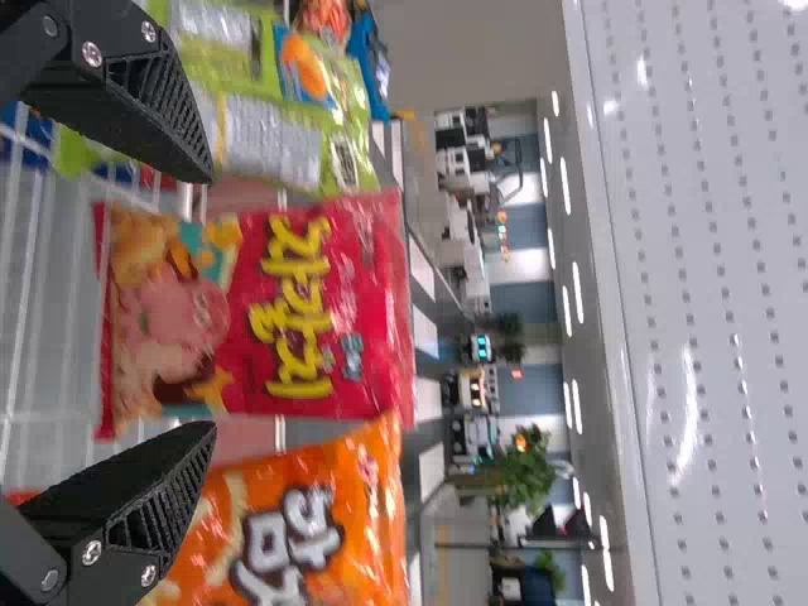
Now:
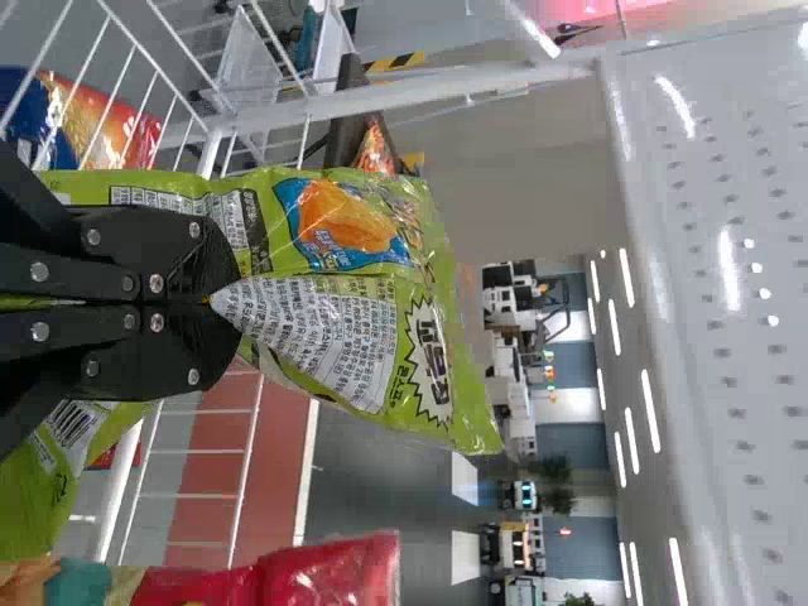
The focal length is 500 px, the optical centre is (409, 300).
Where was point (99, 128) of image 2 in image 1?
out of view
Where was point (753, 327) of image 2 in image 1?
[636, 47]
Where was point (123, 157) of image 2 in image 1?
out of view
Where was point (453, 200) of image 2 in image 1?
[407, 42]
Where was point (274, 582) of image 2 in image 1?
[327, 210]
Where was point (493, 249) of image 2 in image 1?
[447, 97]
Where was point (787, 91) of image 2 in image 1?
out of view
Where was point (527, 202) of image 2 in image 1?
[480, 43]
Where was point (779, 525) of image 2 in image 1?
[637, 162]
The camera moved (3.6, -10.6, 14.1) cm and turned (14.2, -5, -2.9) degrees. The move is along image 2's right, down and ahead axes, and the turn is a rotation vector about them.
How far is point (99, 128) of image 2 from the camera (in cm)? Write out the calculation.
Same point in image 1: out of view, so can't triangulate
Estimated depth: about 36.5 cm
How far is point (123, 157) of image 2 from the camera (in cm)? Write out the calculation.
Same point in image 1: out of view, so can't triangulate
Estimated depth: about 38.3 cm
